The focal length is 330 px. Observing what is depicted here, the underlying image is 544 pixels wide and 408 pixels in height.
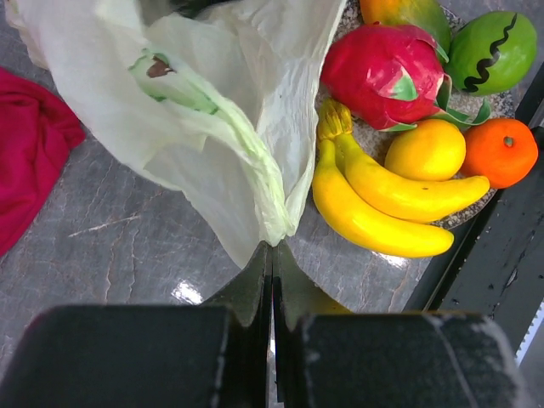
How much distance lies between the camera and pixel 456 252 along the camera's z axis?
0.393 m

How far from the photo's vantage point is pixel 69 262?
1.024 ft

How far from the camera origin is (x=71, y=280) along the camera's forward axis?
0.311 m

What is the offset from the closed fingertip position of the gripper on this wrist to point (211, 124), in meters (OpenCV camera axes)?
(-0.023, -0.048, -0.026)

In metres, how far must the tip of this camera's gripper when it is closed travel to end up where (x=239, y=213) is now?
0.021

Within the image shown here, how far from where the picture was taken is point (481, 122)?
341mm

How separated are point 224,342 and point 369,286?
356mm

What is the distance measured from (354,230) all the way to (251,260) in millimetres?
190

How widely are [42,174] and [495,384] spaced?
355mm

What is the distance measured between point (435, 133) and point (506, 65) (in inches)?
3.87

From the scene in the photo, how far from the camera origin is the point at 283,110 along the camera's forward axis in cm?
17.7

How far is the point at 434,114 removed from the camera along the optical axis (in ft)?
1.082

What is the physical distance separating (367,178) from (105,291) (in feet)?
0.872

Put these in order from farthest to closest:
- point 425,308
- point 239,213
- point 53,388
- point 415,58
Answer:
point 425,308
point 415,58
point 239,213
point 53,388

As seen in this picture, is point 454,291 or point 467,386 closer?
point 467,386

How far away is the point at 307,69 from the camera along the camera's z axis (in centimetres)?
18.1

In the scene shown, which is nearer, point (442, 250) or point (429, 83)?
point (429, 83)

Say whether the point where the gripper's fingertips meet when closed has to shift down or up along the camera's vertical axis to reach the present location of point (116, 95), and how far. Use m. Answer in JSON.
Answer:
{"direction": "up", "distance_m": 0.068}

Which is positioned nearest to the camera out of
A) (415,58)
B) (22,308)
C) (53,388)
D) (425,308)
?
(53,388)

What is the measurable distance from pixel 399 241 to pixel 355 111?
0.127 m

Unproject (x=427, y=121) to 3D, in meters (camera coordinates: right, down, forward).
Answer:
(0.147, -0.082, 0.325)

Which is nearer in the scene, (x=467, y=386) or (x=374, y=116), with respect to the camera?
(x=467, y=386)

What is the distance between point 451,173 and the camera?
1.056ft

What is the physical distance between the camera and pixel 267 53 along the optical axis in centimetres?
18.8

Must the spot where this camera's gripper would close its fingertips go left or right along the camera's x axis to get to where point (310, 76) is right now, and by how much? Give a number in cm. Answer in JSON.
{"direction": "right", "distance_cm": 2.0}

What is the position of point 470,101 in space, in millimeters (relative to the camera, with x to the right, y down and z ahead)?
(230, -123, 392)

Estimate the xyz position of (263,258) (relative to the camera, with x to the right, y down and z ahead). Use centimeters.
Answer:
(-0.5, 1.9, 11.9)
